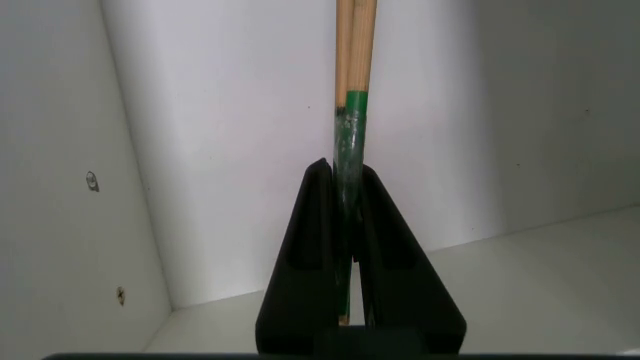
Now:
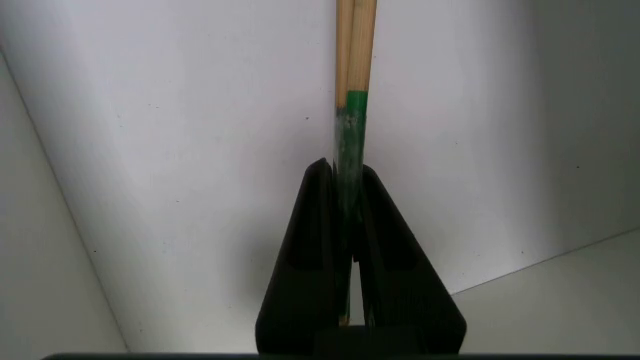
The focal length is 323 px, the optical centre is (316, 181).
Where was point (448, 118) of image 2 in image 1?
[416, 118]
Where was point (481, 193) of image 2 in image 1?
[440, 178]
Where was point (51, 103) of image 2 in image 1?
[136, 85]
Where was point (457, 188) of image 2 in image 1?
[421, 172]
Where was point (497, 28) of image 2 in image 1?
[455, 55]
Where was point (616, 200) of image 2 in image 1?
[550, 194]
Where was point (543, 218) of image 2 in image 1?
[490, 203]
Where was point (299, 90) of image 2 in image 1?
[306, 89]
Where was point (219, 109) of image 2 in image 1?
[248, 98]
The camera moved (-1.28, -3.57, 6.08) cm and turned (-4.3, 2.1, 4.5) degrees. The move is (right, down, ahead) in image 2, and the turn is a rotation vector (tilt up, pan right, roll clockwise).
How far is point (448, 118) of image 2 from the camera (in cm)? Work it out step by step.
Match in image 1: (416, 118)
Lens distortion: small
Corrected for the turn = (416, 118) rotated by (4.3, -2.1, -4.5) degrees = (399, 86)
Parallax in x = 399 − 448 = -49 px
Pixels from centre = 399 − 316 = 83 px
Depth = (focal length × move right − pixels from centre × move ahead) ÷ parallax = (323 × (-1.28) − 83 × 6.08) ÷ (-49) = (-413.44 − 504.64) ÷ (-49) = -918.08 ÷ (-49) = 18.7 cm
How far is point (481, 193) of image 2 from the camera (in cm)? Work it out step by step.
Match in image 1: (440, 178)
Lens distortion: small
Corrected for the turn = (440, 178) rotated by (4.3, -2.1, -4.5) degrees = (426, 145)
Parallax in x = 426 − 481 = -55 px
Pixels from centre = 426 − 316 = 110 px
Depth = (focal length × move right − pixels from centre × move ahead) ÷ parallax = (323 × (-1.28) − 110 × 6.08) ÷ (-55) = (-413.44 − 668.8) ÷ (-55) = -1082.24 ÷ (-55) = 19.7 cm
